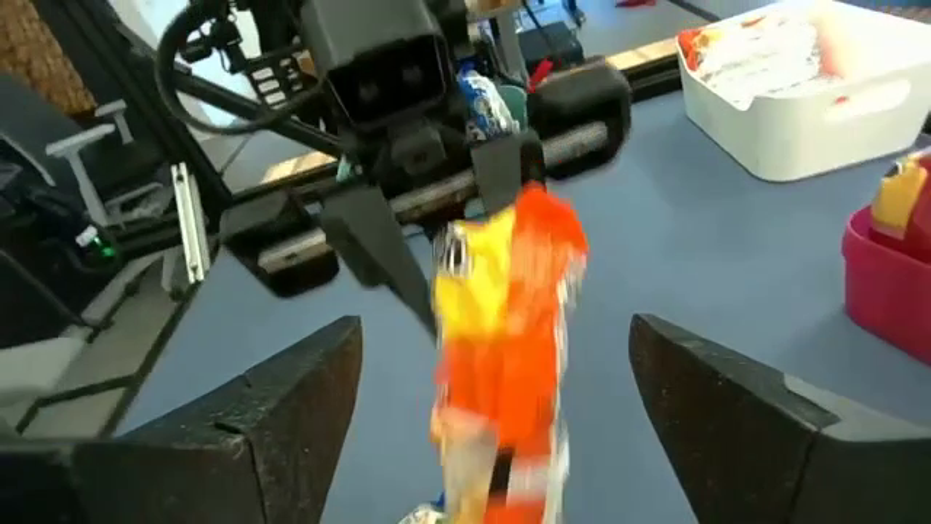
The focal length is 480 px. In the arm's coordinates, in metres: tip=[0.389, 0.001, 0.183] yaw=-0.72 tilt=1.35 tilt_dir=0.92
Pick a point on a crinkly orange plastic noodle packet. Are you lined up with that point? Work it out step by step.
Crinkly orange plastic noodle packet: at (509, 259)
Spot straight below the gripper: (519, 379)
Error right in the image: about 0.004 m
Error up in the image: about 0.018 m
Image right, in the arm's axes = (cos(yaw), sin(yaw)) = (cos(-0.72), sin(-0.72)) = (0.752, -0.659)
Image up, in the arm's axes = (-sin(yaw), cos(yaw)) = (0.659, 0.752)
Move = error right * image right + error up * image up = 0.004 * (0.752, -0.659) + 0.018 * (0.659, 0.752) = (0.015, 0.011) m
Target = tip + move = (0.389, 0.001) + (0.015, 0.011) = (0.404, 0.012) m
Length of the move = sqrt(0.015^2 + 0.011^2) = 0.019 m
Lined up (within 0.02 m)? 0.019 < 0.02, so yes
